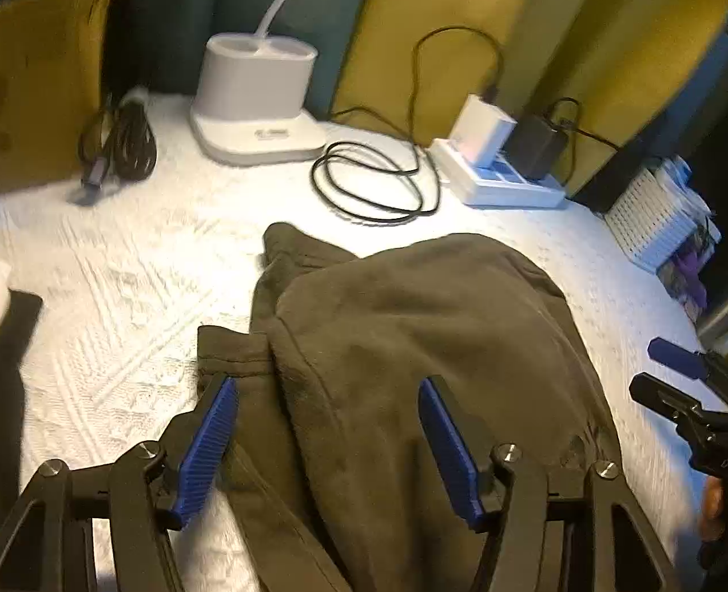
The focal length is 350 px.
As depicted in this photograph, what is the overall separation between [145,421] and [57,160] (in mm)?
170

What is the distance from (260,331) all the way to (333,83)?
0.250 metres

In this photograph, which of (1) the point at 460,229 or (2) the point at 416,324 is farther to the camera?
(1) the point at 460,229

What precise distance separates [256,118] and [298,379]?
218 millimetres

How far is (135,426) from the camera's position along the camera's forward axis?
0.368 feet

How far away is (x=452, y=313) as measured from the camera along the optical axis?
176mm

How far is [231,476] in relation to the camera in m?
0.112

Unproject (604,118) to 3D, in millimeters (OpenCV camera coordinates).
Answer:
(293, -206, 305)

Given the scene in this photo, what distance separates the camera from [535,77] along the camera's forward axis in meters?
0.285

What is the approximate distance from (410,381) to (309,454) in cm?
5.3

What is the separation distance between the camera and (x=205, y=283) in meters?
0.163

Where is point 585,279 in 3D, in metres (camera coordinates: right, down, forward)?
(0.232, -0.017, 0.314)

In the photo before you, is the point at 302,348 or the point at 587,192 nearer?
the point at 302,348

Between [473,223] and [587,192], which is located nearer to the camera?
[473,223]

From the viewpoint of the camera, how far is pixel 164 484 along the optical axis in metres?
0.063

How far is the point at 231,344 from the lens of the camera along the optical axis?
13.8cm

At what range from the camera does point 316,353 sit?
12.9cm
